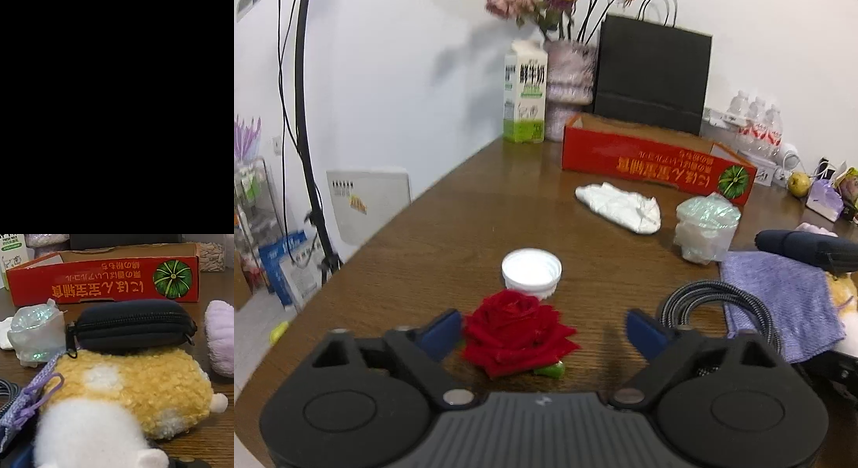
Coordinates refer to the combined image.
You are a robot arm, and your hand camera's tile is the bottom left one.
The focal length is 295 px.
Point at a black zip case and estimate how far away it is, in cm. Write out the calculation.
Position in the image: (133, 327)
Edges: (66, 334), (192, 320)
Span in pixels = √((192 − 66)² + (334 − 320)²) = 127 px
Physical span ≈ 7.7 cm
Depth = focal length × physical span ÷ span in pixels = 295 × 7.7 ÷ 127 = 17.9 cm
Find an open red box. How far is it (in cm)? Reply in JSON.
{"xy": [107, 282], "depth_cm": 43.7}
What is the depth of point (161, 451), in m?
0.11
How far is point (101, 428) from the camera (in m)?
0.12
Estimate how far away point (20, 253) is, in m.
0.67
